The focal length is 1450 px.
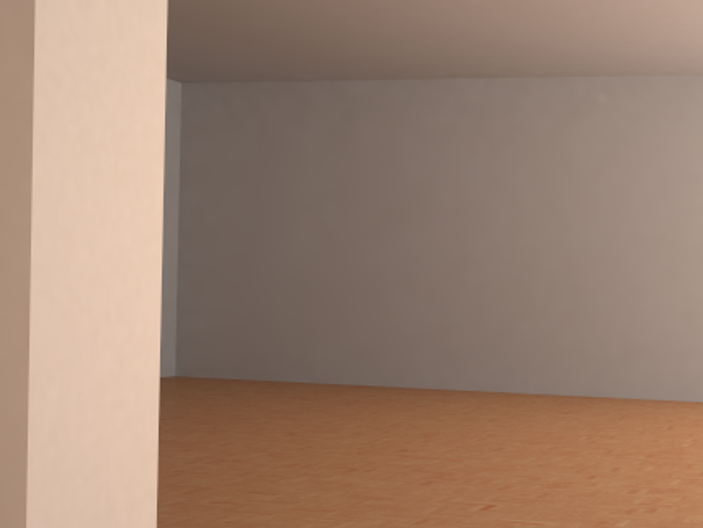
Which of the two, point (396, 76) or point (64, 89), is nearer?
point (64, 89)

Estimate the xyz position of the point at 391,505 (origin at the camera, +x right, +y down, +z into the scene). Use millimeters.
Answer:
(218, 1326, 7894)

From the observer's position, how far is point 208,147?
20099mm

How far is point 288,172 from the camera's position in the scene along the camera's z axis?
1963cm

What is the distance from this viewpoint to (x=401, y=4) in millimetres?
14281

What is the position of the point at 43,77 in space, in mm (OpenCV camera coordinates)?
(-775, -468, 3808)

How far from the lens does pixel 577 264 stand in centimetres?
1809

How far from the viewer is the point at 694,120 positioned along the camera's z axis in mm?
17611

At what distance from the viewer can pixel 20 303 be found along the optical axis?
3.77 m

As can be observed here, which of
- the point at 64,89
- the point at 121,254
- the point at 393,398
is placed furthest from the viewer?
the point at 393,398

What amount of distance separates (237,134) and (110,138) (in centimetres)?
1591

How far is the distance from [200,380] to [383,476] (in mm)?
10440

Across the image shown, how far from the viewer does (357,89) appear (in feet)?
63.3

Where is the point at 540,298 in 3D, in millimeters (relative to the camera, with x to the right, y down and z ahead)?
(2393, 433, 18261)

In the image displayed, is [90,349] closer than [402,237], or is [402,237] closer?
[90,349]

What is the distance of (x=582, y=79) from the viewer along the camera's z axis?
59.6 ft

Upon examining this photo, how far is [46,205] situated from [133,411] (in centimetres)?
71

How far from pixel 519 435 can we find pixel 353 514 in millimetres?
4982

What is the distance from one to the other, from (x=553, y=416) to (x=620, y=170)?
446 centimetres

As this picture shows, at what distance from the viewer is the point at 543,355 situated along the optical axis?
59.8 feet

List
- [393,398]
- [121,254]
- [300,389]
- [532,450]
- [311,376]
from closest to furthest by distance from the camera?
[121,254] → [532,450] → [393,398] → [300,389] → [311,376]

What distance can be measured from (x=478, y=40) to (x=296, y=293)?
5.01 meters

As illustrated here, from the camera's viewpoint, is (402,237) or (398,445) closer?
(398,445)
